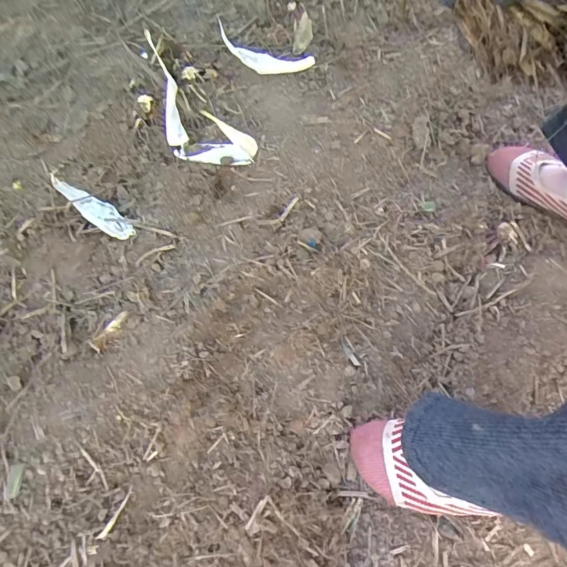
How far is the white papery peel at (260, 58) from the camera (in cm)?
70.4
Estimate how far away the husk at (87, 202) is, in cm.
61.2
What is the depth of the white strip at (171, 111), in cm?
67.3
